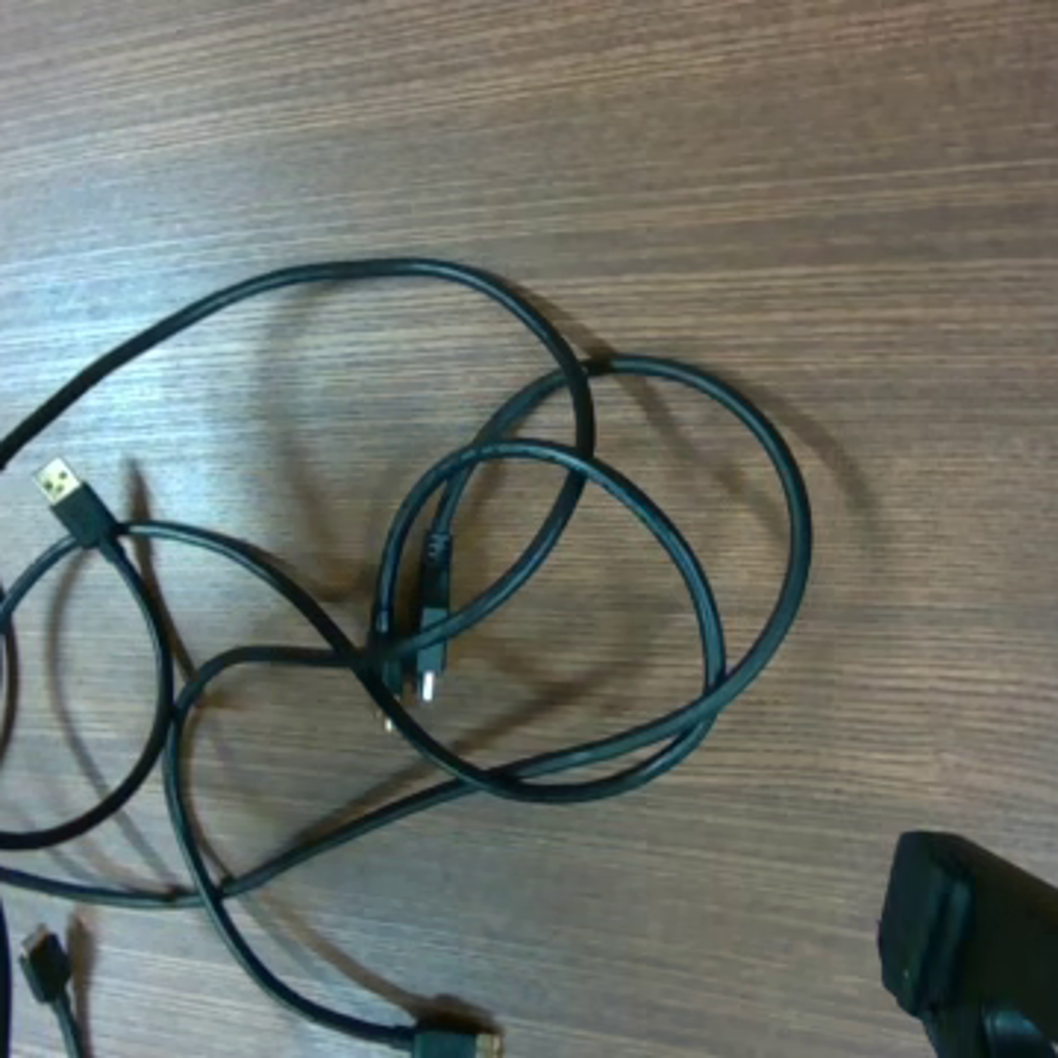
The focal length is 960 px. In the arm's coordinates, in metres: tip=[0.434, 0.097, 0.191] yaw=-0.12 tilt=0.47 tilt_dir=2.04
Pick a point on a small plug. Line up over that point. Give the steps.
Small plug: pixel (83, 512)
Where the gripper would land: (633, 618)
Gap right in the picture ≈ -0.191 m
Gap up in the picture ≈ 0.028 m
Picture right, in the arm's axes = (cos(yaw), sin(yaw)) = (cos(-0.12), sin(-0.12)) = (0.993, -0.120)
Picture up, in the arm's axes = (-sin(yaw), cos(yaw)) = (0.120, 0.993)
Move = gap right * picture right + gap up * picture up = -0.191 * (0.993, -0.120) + 0.028 * (0.120, 0.993) = (-0.186, 0.051) m
Goal = tip + move = (0.434, 0.097) + (-0.186, 0.051) = (0.248, 0.148) m
Length of the move = sqrt((-0.186)^2 + 0.051^2) = 0.193 m
Lined up before moving (within 0.02 m)? 0.193 >= 0.02, so no
